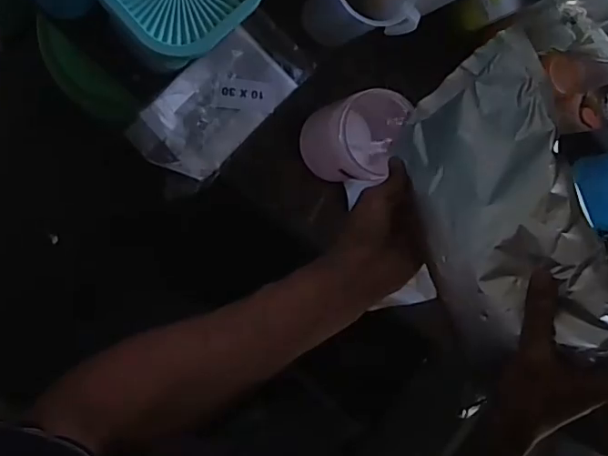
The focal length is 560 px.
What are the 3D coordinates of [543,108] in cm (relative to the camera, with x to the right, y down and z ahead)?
(17.7, -8.3, 38.2)

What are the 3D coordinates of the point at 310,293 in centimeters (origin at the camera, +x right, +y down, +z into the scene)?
(0.5, 4.6, 39.5)

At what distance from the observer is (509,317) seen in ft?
1.242

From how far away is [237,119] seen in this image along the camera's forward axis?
61.1cm

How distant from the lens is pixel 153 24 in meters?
0.440

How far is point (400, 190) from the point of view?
0.470 meters

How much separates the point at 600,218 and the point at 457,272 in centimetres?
38.4

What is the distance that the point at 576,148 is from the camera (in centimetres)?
79.7

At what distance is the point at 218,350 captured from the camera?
1.165 feet

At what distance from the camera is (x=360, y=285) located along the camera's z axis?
42.2 cm

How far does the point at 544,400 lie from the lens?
13.62 inches

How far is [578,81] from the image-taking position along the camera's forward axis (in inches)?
24.98

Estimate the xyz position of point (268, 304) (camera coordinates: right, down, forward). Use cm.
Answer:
(-2.4, 5.3, 38.2)
